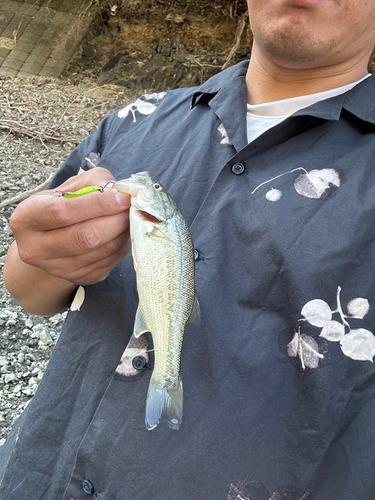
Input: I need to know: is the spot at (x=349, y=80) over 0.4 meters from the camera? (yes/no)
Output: Yes
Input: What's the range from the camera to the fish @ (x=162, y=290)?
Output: 56.5 centimeters
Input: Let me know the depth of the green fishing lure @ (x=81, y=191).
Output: 56.6 centimeters
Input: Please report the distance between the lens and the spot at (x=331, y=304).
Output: 58.2 centimeters
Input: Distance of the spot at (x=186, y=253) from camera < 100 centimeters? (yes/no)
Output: Yes
